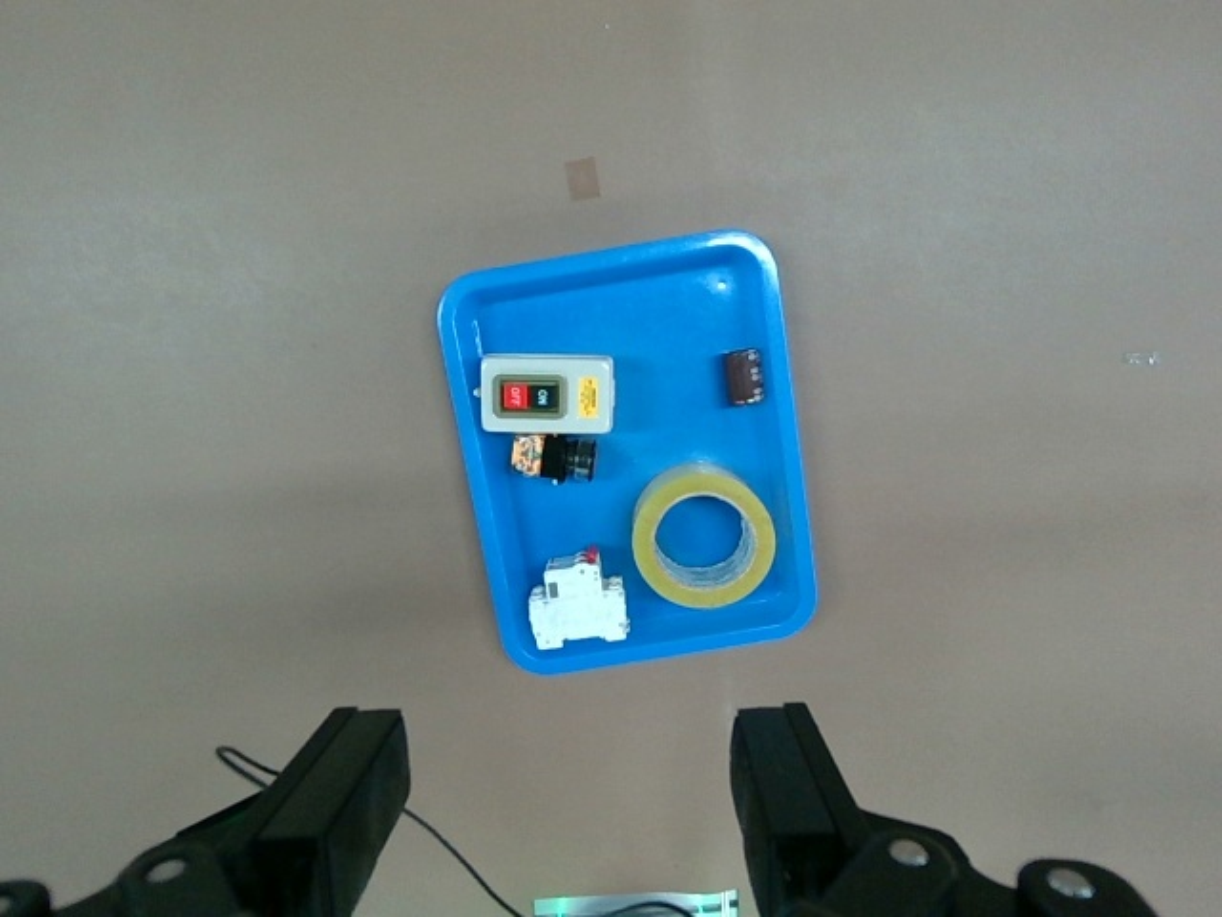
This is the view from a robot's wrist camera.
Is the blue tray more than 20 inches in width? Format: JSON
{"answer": false}
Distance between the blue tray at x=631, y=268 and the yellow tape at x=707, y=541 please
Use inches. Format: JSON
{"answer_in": 9.3}
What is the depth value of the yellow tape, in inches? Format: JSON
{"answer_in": 25.0}
